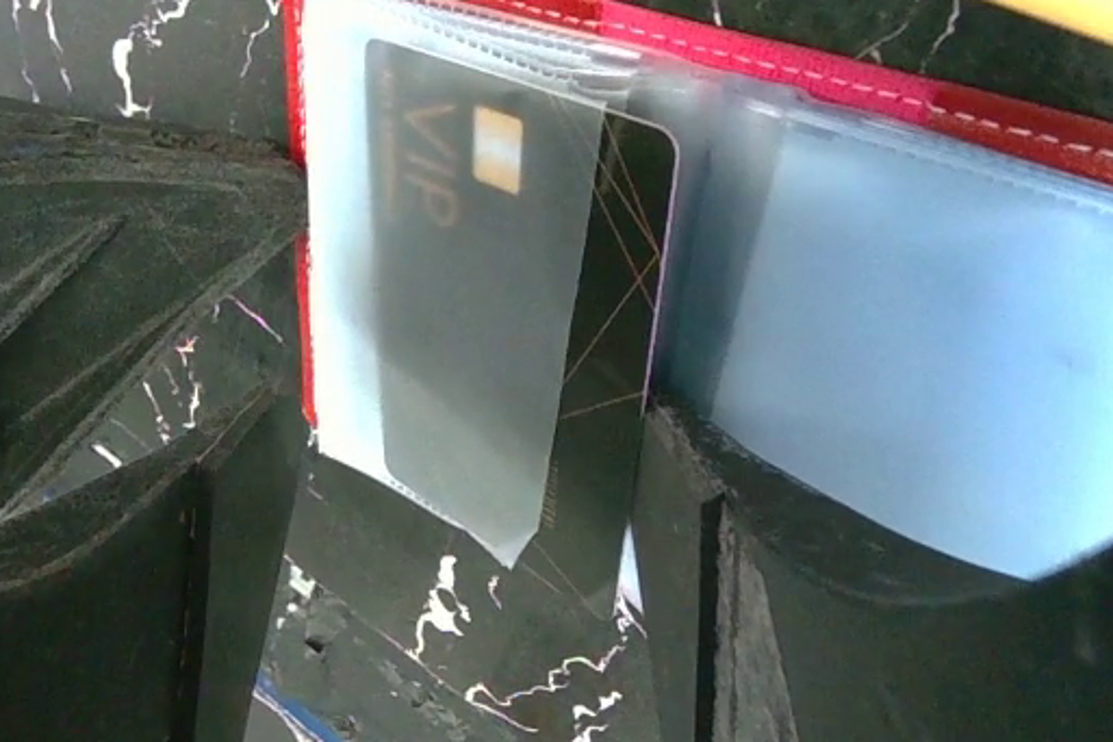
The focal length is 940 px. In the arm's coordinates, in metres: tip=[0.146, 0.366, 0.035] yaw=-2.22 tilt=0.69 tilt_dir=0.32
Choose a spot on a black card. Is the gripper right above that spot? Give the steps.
Black card: pixel (521, 178)
Spot straight below the gripper: (472, 390)
Offset right in the picture: about 0.010 m
Offset up in the picture: about 0.039 m
Picture right, in the arm's axes = (cos(yaw), sin(yaw)) = (cos(-2.22), sin(-2.22)) = (-0.605, -0.797)
Picture up, in the arm's axes = (-sin(yaw), cos(yaw)) = (0.797, -0.605)
Move = offset right * picture right + offset up * picture up = 0.010 * (-0.605, -0.797) + 0.039 * (0.797, -0.605) = (0.025, -0.032) m
New position = tip + move = (0.146, 0.366) + (0.025, -0.032) = (0.171, 0.334) m
Length of the move = sqrt(0.025^2 + (-0.032)^2) = 0.041 m
Lined up (within 0.02 m)? 0.041 >= 0.02, so no
